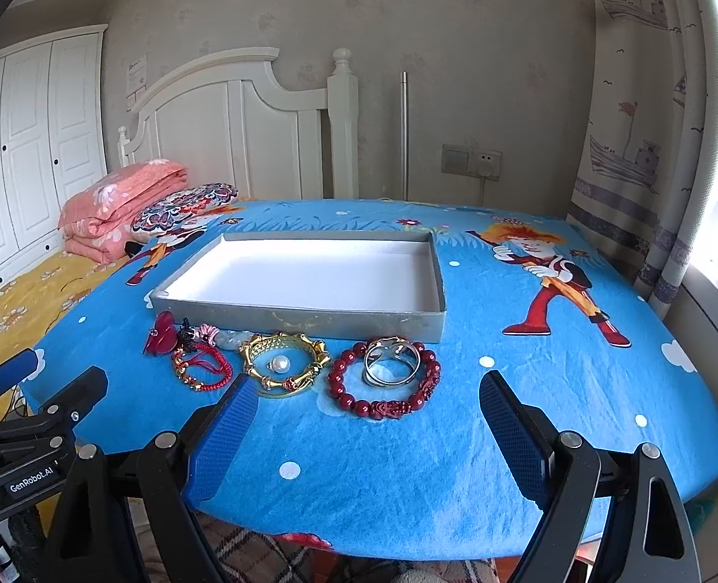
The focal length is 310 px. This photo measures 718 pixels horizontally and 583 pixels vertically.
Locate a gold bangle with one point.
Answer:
(284, 367)

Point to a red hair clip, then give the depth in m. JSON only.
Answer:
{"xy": [161, 339], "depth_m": 0.234}

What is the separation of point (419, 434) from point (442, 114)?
0.862m

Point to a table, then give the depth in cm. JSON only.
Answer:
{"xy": [593, 366], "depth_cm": 20.6}

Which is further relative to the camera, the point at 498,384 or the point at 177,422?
the point at 177,422

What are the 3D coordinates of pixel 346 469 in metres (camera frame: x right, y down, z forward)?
(-0.008, 0.103, 0.158)

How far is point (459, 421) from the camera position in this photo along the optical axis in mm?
183

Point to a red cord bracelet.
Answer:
[203, 369]

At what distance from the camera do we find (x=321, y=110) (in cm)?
85.5

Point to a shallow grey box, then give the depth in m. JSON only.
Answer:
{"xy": [298, 319], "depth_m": 0.250}

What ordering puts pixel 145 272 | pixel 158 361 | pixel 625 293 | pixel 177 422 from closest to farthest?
pixel 177 422
pixel 158 361
pixel 625 293
pixel 145 272

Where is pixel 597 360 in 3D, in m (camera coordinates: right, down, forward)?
(0.212, 0.061, 0.211)

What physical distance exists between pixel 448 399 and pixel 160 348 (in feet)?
0.802

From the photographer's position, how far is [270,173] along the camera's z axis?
1.024 meters

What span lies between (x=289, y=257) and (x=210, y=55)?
107.7 centimetres

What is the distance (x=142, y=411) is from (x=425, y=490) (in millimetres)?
213

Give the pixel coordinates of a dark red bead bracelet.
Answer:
(393, 410)

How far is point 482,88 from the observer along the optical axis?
0.678 meters

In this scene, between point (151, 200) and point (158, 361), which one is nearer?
point (158, 361)

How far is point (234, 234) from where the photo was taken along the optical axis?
0.408 meters

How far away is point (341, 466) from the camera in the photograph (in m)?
0.161

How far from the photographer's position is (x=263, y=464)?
0.526ft

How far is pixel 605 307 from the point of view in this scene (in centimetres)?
27.8
